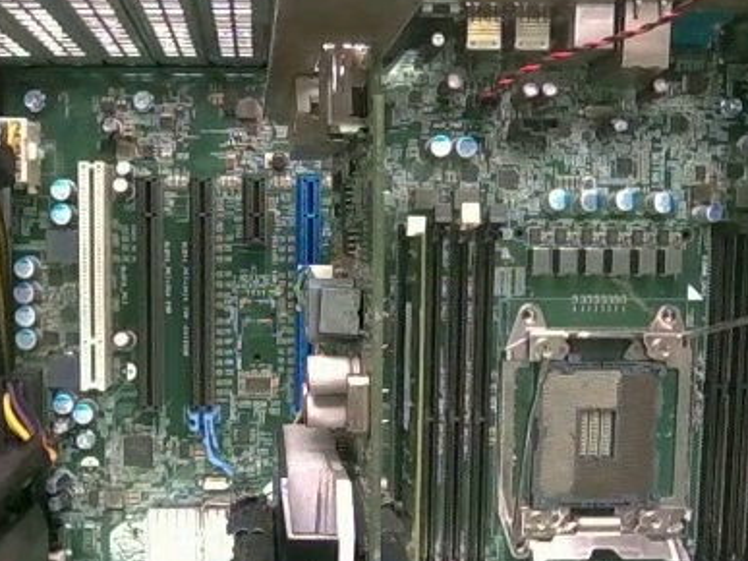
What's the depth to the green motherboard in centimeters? 30.1 centimetres
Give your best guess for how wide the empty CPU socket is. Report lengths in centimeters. 5.0 centimetres
